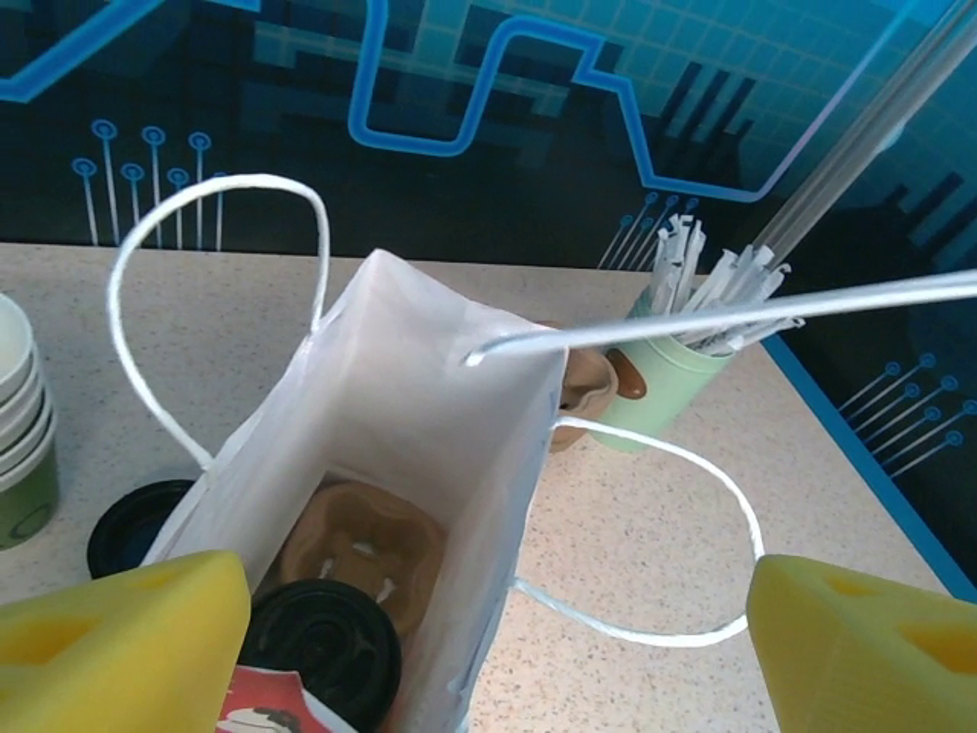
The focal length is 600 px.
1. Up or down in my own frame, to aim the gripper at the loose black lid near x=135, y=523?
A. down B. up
A.
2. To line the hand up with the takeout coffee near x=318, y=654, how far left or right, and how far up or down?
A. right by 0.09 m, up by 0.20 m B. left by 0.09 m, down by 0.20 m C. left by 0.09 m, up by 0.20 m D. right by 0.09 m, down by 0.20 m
B.
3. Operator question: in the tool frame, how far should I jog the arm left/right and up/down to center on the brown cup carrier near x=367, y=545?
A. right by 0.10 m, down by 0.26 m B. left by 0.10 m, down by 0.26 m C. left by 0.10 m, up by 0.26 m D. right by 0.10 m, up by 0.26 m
B.
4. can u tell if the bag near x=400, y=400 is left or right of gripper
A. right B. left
B.
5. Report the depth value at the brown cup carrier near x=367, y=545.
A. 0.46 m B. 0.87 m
A.
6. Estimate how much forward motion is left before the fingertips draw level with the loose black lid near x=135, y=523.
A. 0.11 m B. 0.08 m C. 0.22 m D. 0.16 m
C.
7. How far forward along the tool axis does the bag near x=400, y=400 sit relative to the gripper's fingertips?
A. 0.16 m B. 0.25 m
B.
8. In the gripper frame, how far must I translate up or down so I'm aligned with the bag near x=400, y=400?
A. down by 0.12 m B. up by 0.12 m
A.
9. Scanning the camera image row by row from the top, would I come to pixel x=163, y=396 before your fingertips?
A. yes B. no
A.
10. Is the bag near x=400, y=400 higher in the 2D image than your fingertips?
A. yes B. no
A.
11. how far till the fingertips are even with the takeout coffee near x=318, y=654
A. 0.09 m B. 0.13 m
B.
